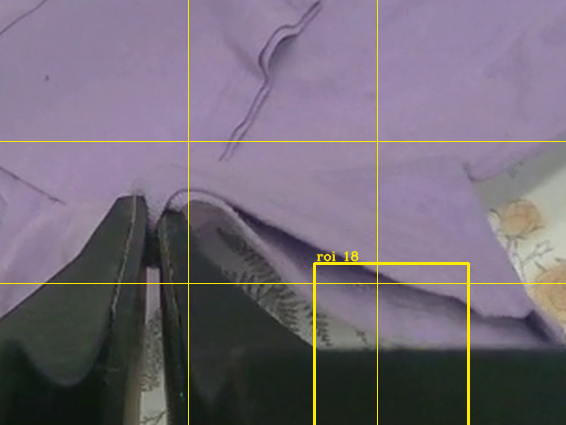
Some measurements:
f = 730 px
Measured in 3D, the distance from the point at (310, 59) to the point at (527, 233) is 14.2 cm.
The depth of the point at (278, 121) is 40.8 cm.
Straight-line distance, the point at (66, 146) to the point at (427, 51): 21.1 cm.
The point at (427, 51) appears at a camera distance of 40.2 cm.
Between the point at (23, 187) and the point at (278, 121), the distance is 15.6 cm.
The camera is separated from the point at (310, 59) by 41.0 cm.
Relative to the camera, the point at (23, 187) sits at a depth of 41.9 cm.
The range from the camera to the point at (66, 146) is 41.9 cm.
